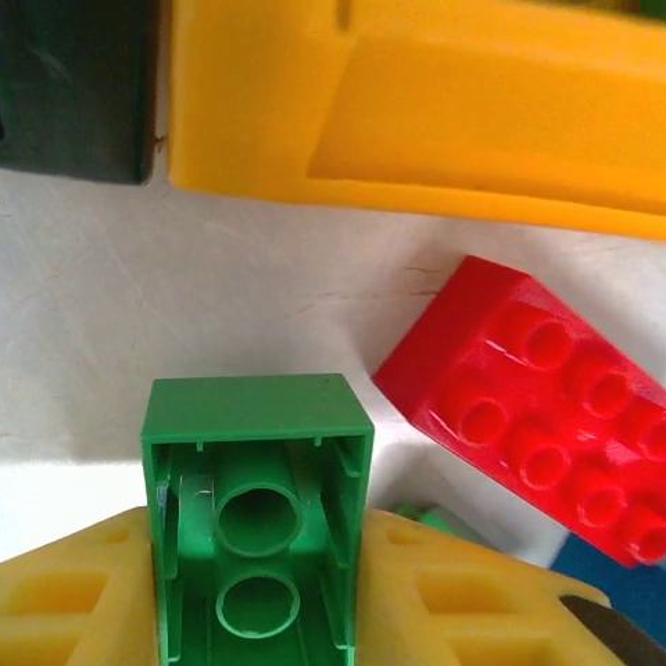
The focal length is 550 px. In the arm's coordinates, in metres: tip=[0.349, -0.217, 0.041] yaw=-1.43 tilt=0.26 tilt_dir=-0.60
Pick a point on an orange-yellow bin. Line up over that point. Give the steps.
Orange-yellow bin: pixel (443, 111)
Going straight down, the gripper lands at: (259, 540)
Offset right in the picture ≈ 0.015 m
Offset up in the picture ≈ 0.065 m
Picture right, in the arm's axes = (cos(yaw), sin(yaw)) = (cos(-1.43), sin(-1.43)) = (0.140, -0.990)
Picture up, in the arm's axes = (-sin(yaw), cos(yaw)) = (0.990, 0.140)
Move = offset right · picture right + offset up · picture up = 0.015 · (0.140, -0.990) + 0.065 · (0.990, 0.140) = (0.066, -0.006) m
Goal = tip + move = (0.349, -0.217) + (0.066, -0.006) = (0.415, -0.223) m
Distance to move = √(0.066² + (-0.006)²) = 0.066 m
Lined up before moving (within 0.02 m)? 0.066 ≥ 0.02, so no
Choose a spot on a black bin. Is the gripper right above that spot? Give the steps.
Black bin: pixel (27, 85)
Going straight down, the gripper lands at: (259, 540)
Offset right in the picture ≈ -0.025 m
Offset up in the picture ≈ 0.067 m
Picture right, in the arm's axes = (cos(yaw), sin(yaw)) = (cos(-1.43), sin(-1.43)) = (0.140, -0.990)
Picture up, in the arm's axes = (-sin(yaw), cos(yaw)) = (0.990, 0.140)
Move = offset right · picture right + offset up · picture up = -0.025 · (0.140, -0.990) + 0.067 · (0.990, 0.140) = (0.063, 0.034) m
Goal = tip + move = (0.349, -0.217) + (0.063, 0.034) = (0.412, -0.183) m
Distance to move = √(0.063² + 0.034²) = 0.072 m
Lined up (within 0.02 m)? 0.072 ≥ 0.02, so no
